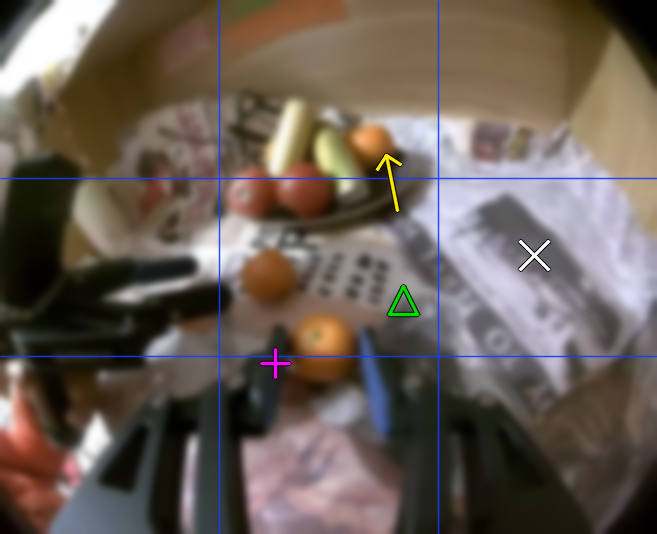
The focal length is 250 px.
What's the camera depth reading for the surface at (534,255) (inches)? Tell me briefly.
The camera is 5.7 inches from the surface at (534,255).
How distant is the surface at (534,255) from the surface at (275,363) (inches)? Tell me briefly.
Around 7.7 inches, point to point.
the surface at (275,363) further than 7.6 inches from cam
No.
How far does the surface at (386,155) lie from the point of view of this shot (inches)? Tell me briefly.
9.6 inches.
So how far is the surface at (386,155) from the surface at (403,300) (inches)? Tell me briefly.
I get 6.7 inches.
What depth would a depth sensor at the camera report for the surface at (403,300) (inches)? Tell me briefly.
The surface at (403,300) sits about 6.1 inches away.
